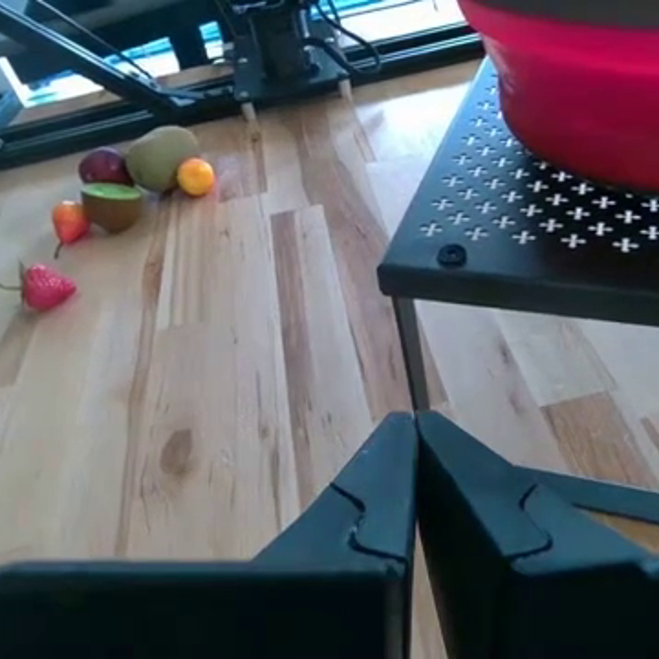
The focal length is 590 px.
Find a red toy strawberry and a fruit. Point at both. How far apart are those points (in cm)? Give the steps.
Red toy strawberry: at (46, 286), depth ≈ 43.7 cm
Fruit: at (163, 147), depth ≈ 52.5 cm
Gap across the image ≈ 14.2 cm
Depth gap = 52.5 - 43.7 = 8.8 cm
Total distance = √(gap across the image² + depth gap²) = √(14.2² + 8.8²) = 16.7 cm
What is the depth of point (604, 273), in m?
0.181
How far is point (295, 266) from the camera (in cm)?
43.6
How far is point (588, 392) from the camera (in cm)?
31.4
